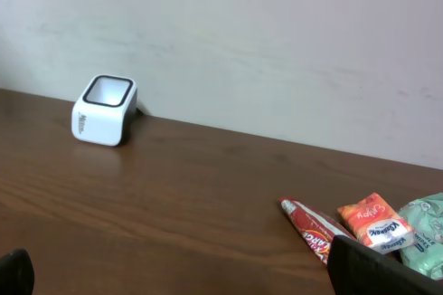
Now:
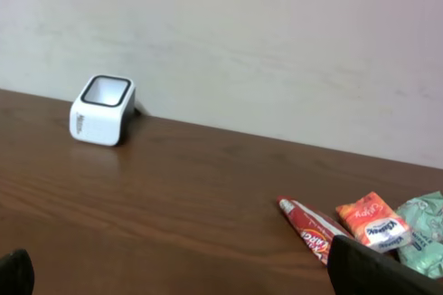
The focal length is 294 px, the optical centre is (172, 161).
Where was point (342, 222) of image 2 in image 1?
[344, 223]
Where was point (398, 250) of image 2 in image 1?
[400, 251]
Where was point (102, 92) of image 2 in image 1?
[104, 92]
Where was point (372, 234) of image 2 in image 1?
[374, 235]
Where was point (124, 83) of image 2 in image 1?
[126, 83]
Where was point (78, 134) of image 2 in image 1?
[80, 134]
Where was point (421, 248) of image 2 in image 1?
[424, 249]
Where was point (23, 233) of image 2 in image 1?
[26, 232]
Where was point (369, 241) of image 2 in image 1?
[371, 242]
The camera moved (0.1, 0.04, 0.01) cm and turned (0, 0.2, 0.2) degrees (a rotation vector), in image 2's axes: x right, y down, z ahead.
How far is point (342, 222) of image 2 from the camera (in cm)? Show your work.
Match in image 1: (344, 223)
Lens distortion: small
Without the rotation = (344, 223) rotated by (0, -0.2, -0.2) degrees = (343, 222)
Parallax in x = 343 - 342 = 1 px, too small to triangulate
Depth by eye ~ 37.8 cm
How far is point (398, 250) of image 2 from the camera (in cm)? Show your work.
Match in image 1: (400, 251)
Lens distortion: small
Without the rotation = (400, 251) rotated by (0, -0.2, -0.2) degrees = (399, 250)
Parallax in x = 399 - 398 = 1 px, too small to triangulate
Depth by eye ~ 33.2 cm
